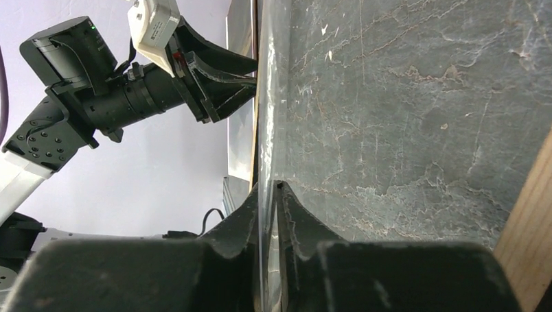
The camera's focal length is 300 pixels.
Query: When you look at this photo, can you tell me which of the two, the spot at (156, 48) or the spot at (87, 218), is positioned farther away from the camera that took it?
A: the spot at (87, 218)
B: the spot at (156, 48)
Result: A
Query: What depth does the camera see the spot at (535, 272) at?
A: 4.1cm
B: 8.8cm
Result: B
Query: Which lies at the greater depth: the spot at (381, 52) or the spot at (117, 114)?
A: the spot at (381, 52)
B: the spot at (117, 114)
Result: B
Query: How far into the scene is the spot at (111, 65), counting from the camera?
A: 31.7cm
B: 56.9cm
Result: A
